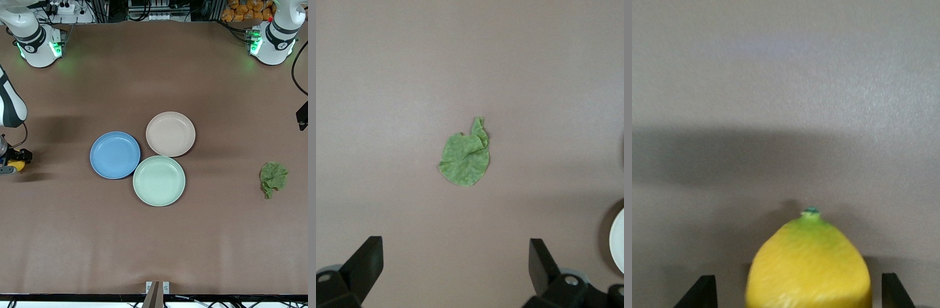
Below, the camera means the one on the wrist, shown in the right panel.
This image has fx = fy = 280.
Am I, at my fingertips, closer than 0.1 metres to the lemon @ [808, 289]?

Yes

